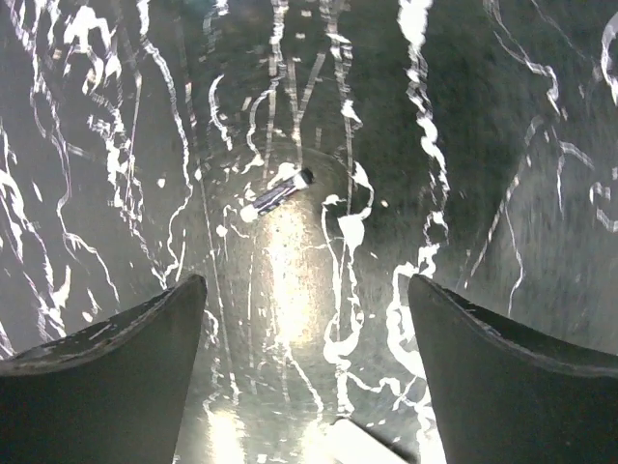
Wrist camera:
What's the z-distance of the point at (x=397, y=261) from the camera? The camera is 207mm from the point at (x=397, y=261).
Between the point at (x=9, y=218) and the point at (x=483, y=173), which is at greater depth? The point at (x=9, y=218), by depth.
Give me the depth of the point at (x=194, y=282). The camera is 137mm from the point at (x=194, y=282).
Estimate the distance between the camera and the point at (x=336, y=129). Close to 199mm.
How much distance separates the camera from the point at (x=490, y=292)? Depth: 198mm.
